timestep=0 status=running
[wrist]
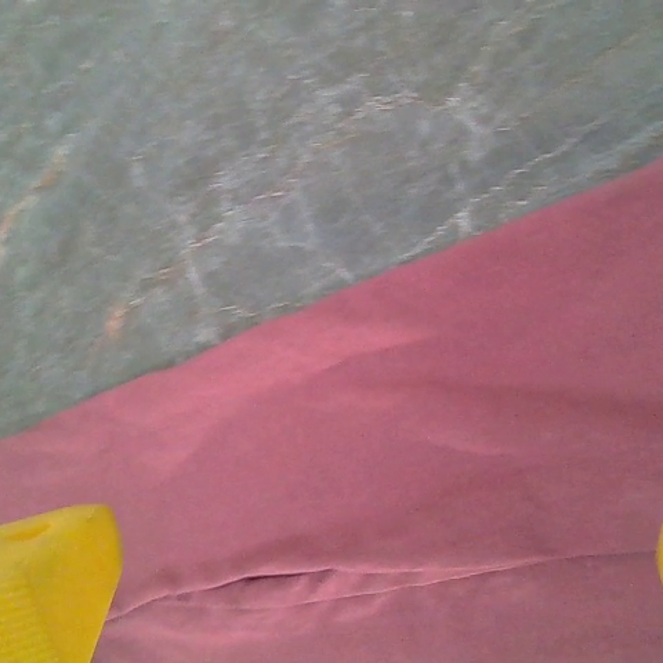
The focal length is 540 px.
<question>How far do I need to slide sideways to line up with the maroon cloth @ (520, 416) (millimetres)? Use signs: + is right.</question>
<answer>47</answer>
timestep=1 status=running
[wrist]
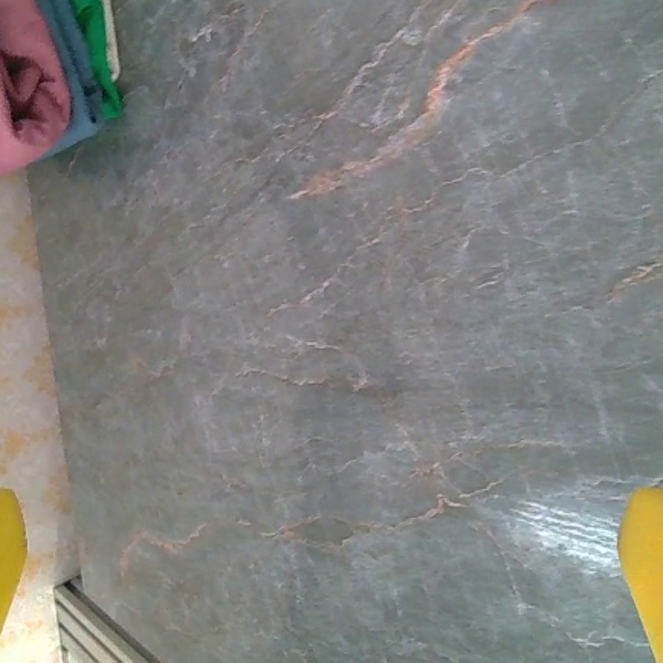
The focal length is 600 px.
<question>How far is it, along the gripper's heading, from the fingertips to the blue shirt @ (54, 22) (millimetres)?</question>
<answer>332</answer>
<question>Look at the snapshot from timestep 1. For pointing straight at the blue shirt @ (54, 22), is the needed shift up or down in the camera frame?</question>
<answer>up</answer>
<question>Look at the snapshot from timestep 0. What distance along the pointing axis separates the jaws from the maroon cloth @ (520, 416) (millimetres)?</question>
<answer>92</answer>
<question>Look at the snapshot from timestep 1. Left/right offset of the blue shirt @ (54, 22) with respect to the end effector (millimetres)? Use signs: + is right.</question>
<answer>-164</answer>
